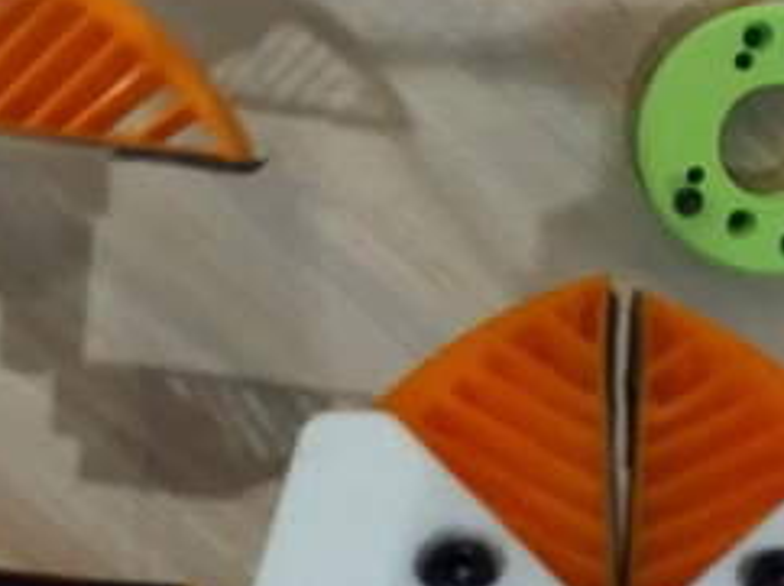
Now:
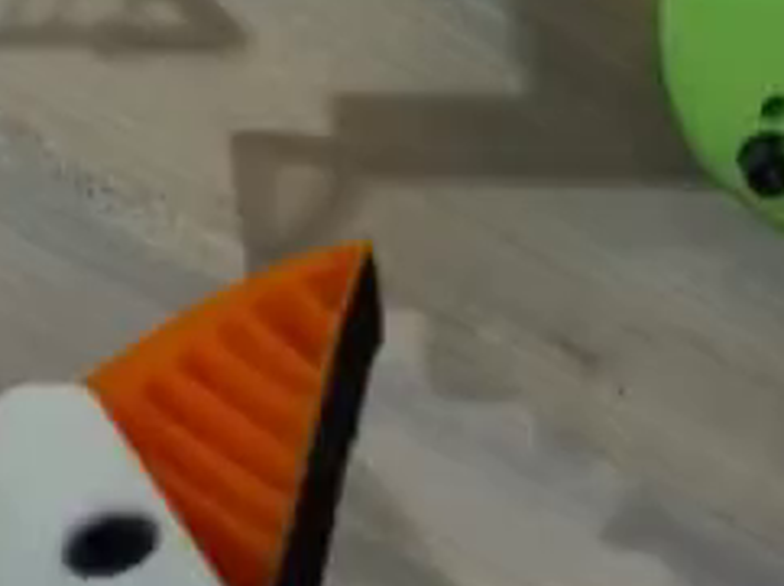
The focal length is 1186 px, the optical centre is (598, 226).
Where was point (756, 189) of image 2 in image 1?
[680, 213]
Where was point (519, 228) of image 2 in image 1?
[543, 250]
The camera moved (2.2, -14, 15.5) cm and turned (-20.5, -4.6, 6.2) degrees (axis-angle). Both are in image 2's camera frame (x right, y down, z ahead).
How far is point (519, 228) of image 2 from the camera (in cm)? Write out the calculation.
Match in image 1: (543, 250)
Lens distortion: small
Corrected for the turn = (543, 250) rotated by (20.5, 4.6, -6.2) degrees = (618, -189)
Shift in y = -189 - 228 = -417 px
Pixels from centre = -189 - 226 = -415 px
Depth = (focal length * move down - pixels from centre * move ahead) / shift = (1186 * (-14) - (-415) * 15.5) / (-417) = (-16604 - (-6432.5)) / (-417) = -10171.5 / (-417) = 24.4 cm
